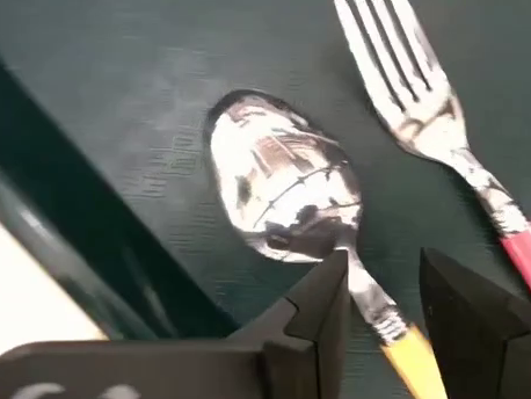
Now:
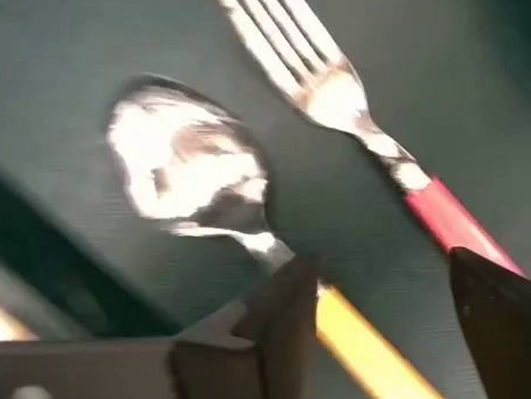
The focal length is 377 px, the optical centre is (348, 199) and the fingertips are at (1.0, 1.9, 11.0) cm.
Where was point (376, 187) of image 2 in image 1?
[470, 226]
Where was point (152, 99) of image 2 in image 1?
[250, 108]
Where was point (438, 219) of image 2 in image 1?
out of view
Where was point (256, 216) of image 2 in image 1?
[347, 243]
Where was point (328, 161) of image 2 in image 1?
[422, 193]
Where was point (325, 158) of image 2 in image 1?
[418, 189]
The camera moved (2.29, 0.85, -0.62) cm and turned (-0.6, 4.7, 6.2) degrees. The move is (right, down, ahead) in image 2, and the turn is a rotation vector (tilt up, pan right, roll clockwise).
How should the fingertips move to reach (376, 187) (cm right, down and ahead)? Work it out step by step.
Same point in image 1: (470, 226)
Lens distortion: small
Corrected for the turn = (470, 226) rotated by (0.6, -4.7, -6.2) degrees = (439, 210)
Disparity in x = 439 - 376 = 63 px
Pixels from centre = 439 - 348 = 91 px
Depth = (focal length × move right - pixels from centre × move ahead) / disparity = (377 × 2.29 - 91 × (-0.62)) / 63 = (863.33 - (-56.42)) / 63 = 919.75 / 63 = 14.6 cm
Right of the camera = (x - centre x) × depth / focal length = (376 - 348) × 14.6 / 377 = 1.1 cm
Down from the camera = (y - centre y) × depth / focal length = (187 - 199) × 14.6 / 377 = -0.5 cm
From the fingertips = (right, down, depth) - fingertips = (1.1, -0.5, 14.6) - (1.0, 1.9, 11.0) = (0.1, -2.4, 3.6) cm
Would closing now pinch that exact spot? no
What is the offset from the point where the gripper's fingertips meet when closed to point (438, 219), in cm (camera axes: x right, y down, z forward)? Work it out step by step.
Same point in image 1: out of view, so can't triangulate
Estimated depth ≈ 14.5 cm
Right of the camera = (x - centre x) × depth / focal length = (438 - 348) × 14.5 / 377 = 3.5 cm
Down from the camera = (y - centre y) × depth / focal length = (219 - 199) × 14.5 / 377 = 0.8 cm
From the fingertips = (right, down, depth) - fingertips = (3.5, 0.8, 14.5) - (1.0, 1.9, 11.0) = (2.5, -1.1, 3.5) cm
Would closing now pinch that exact spot? no
